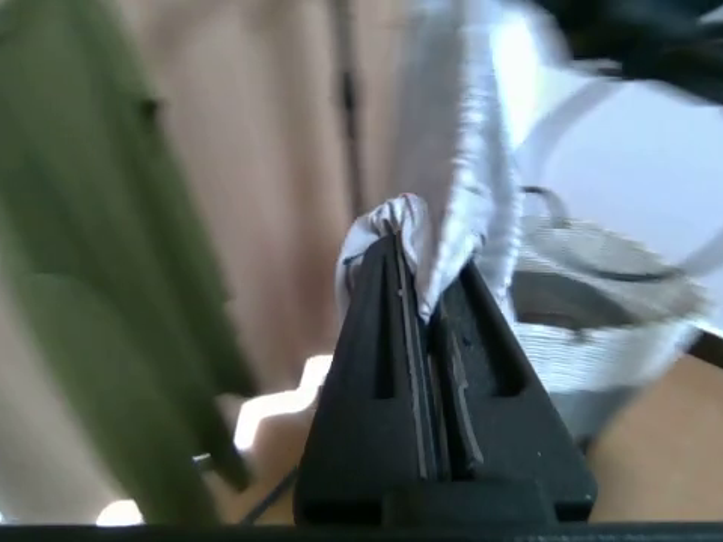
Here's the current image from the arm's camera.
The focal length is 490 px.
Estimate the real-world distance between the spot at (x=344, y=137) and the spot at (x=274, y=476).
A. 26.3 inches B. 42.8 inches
A.

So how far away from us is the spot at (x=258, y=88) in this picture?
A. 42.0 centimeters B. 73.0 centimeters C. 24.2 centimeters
B.

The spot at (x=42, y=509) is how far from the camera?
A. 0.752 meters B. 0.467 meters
A.

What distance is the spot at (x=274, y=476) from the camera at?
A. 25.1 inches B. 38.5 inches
B.

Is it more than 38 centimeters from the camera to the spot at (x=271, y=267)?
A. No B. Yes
B.

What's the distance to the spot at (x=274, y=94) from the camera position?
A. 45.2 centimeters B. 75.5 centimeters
B.

